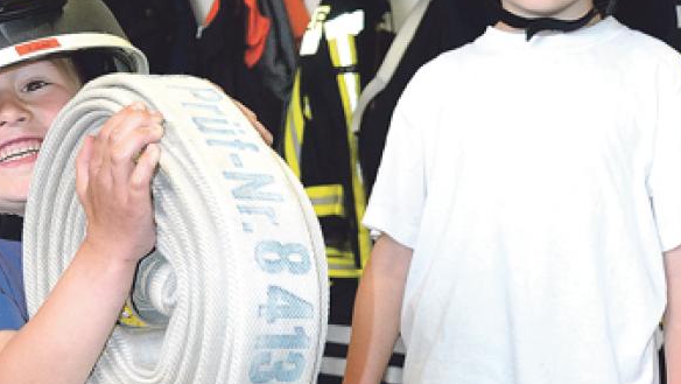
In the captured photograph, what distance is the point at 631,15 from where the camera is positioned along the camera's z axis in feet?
8.60

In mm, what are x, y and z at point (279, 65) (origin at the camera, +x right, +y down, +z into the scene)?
(-247, -510, 5027)

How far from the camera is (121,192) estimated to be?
1212 millimetres

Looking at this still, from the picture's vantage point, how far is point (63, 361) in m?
1.28

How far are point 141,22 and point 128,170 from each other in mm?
4169

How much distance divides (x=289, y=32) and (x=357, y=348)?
2944mm

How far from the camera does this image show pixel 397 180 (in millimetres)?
2352

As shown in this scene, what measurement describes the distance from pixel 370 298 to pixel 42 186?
1.06 metres

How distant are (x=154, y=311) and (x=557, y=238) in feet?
3.32

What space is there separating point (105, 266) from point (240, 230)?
20 cm

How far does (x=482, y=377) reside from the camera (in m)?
2.20

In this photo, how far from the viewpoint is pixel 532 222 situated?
221 centimetres

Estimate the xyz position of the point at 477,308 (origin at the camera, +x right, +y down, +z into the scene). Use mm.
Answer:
(241, 206, 2227)

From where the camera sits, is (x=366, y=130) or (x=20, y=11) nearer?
(x=20, y=11)

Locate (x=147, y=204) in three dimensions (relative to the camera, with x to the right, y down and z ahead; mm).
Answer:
(-189, 13, 1211)

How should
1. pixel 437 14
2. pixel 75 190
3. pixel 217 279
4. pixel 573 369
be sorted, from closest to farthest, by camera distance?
pixel 217 279 < pixel 75 190 < pixel 573 369 < pixel 437 14

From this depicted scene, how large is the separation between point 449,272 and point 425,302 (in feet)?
0.25

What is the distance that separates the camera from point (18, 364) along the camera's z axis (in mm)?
1297

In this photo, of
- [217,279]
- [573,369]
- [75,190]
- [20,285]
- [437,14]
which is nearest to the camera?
[217,279]

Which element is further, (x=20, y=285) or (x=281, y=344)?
(x=20, y=285)

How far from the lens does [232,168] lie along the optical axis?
117 cm

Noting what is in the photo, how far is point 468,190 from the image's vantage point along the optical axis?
2263 millimetres

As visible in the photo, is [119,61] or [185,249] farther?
[119,61]
